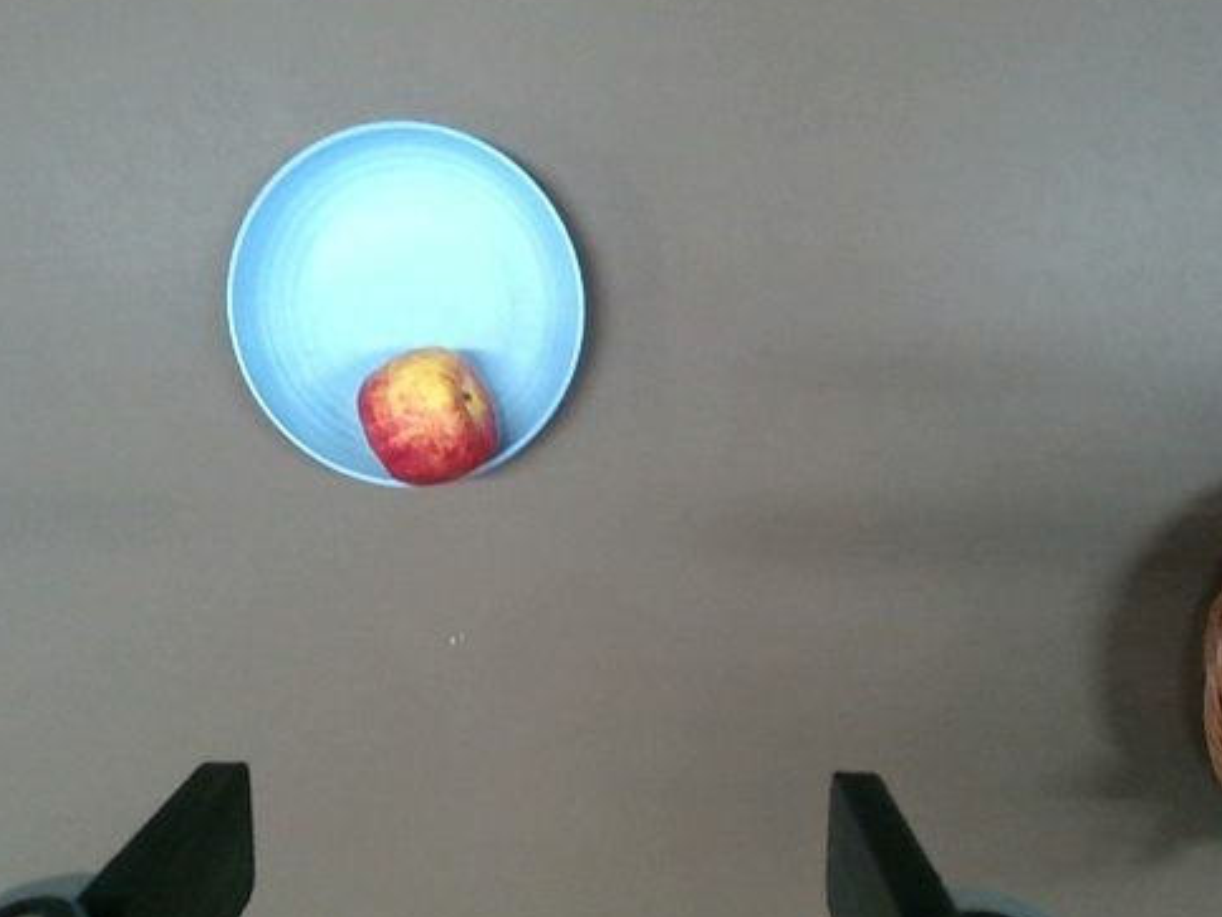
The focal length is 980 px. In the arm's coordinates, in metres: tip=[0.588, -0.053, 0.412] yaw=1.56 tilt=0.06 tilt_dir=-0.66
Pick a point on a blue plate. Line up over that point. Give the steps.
Blue plate: pixel (397, 238)
Going straight down, the gripper lands at: (611, 469)
Gap right in the picture ≈ -0.117 m
Gap up in the picture ≈ 0.135 m
Picture right, in the arm's axes = (cos(yaw), sin(yaw)) = (cos(1.56), sin(1.56)) = (0.011, 1.000)
Picture up, in the arm's axes = (-sin(yaw), cos(yaw)) = (-1.000, 0.011)
Move = gap right · picture right + gap up · picture up = -0.117 · (0.011, 1.000) + 0.135 · (-1.000, 0.011) = (-0.136, -0.116) m
Target = tip + move = (0.588, -0.053) + (-0.136, -0.116) = (0.452, -0.169) m
Distance to move = √((-0.136)² + (-0.116)²) = 0.179 m
Already lined up (within 0.02 m)? 0.179 ≥ 0.02, so no
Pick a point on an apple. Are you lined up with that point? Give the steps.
Apple: pixel (425, 407)
Going straight down, the gripper lands at: (611, 469)
Gap right in the picture ≈ -0.092 m
Gap up in the picture ≈ 0.044 m
Picture right, in the arm's axes = (cos(yaw), sin(yaw)) = (cos(1.56), sin(1.56)) = (0.011, 1.000)
Picture up, in the arm's axes = (-sin(yaw), cos(yaw)) = (-1.000, 0.011)
Move = gap right · picture right + gap up · picture up = -0.092 · (0.011, 1.000) + 0.044 · (-1.000, 0.011) = (-0.045, -0.092) m
Target = tip + move = (0.588, -0.053) + (-0.045, -0.092) = (0.543, -0.145) m
Distance to move = √((-0.045)² + (-0.092)²) = 0.102 m
Lined up (within 0.02 m)? 0.102 ≥ 0.02, so no
